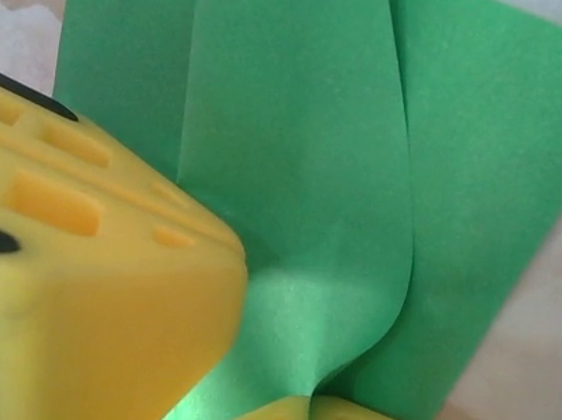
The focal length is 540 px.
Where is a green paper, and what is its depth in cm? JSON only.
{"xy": [517, 98], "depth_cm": 6.6}
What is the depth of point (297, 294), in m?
0.09
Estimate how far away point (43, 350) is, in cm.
5.1
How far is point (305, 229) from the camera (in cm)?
8.3
